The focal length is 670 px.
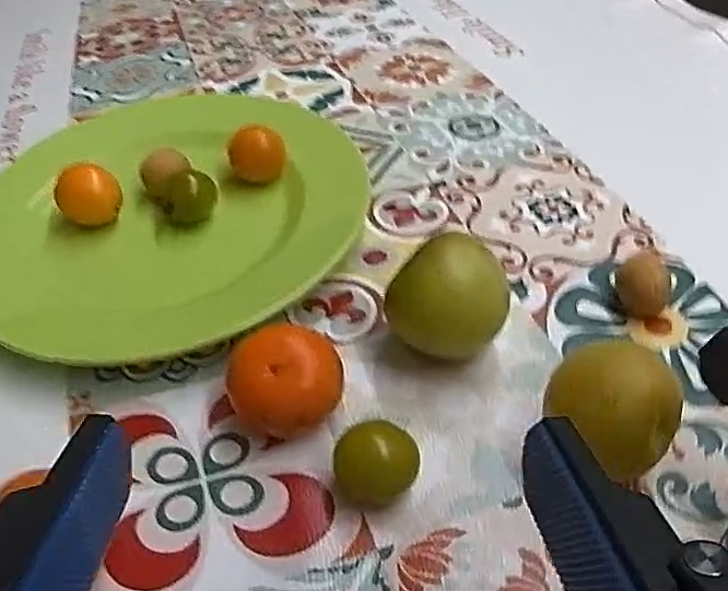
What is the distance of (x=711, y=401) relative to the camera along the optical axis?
24.9 cm

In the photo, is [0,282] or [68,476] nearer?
[68,476]

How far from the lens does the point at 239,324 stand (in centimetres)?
26.1

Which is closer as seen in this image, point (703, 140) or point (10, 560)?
point (10, 560)

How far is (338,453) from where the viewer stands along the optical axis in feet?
0.723

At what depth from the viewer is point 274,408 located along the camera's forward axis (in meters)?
0.226

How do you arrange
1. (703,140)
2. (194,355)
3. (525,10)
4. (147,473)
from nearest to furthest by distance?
1. (147,473)
2. (194,355)
3. (703,140)
4. (525,10)

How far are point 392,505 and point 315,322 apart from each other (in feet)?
0.309

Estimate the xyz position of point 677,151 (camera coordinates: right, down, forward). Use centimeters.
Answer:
(19.8, -8.8, 38.4)

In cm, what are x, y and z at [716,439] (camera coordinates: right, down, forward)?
(13.9, 5.8, 23.5)

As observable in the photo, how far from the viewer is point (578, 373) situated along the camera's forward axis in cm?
21.4

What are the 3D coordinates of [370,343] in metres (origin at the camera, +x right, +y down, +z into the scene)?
(0.003, 0.020, 0.280)

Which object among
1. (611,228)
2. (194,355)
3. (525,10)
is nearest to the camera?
(194,355)

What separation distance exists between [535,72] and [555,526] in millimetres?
422

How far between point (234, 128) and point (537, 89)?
21.2 centimetres

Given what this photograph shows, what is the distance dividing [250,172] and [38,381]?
15.2 cm

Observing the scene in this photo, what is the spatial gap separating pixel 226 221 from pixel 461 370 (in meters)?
0.144

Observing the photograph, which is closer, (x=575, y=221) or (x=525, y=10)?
(x=575, y=221)

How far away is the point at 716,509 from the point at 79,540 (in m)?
0.215

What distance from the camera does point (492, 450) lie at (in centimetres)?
24.0

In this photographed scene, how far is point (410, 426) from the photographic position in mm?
250

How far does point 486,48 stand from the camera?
1.616 ft

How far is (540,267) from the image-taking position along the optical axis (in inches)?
12.25
